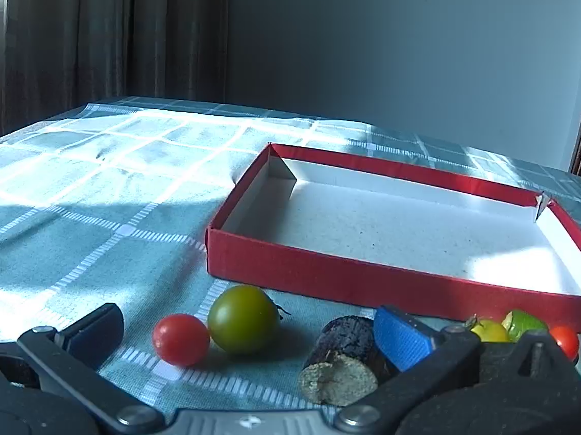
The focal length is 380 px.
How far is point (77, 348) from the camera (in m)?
0.10
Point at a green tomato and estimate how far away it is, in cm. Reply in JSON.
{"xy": [244, 320], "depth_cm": 17.3}
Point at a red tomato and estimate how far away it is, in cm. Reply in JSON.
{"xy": [178, 336], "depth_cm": 16.4}
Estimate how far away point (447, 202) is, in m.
0.35
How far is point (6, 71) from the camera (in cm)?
66.8
